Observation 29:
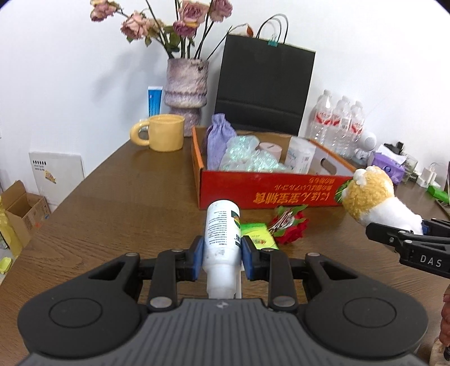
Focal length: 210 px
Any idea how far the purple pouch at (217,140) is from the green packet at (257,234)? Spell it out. Twenty-five centimetres
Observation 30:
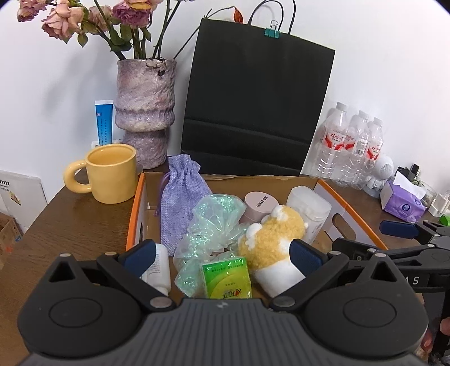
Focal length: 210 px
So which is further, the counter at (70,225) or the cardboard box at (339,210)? The cardboard box
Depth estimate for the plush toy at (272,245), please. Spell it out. Twenty-two centimetres
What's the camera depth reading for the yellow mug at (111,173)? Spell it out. Thirty centimetres
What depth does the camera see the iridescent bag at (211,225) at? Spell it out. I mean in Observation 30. Twenty-five centimetres
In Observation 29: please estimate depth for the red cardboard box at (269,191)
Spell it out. Thirty-three centimetres
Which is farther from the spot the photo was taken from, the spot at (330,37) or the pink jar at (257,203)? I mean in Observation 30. The spot at (330,37)
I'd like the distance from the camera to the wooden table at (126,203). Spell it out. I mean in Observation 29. Thirty-two centimetres
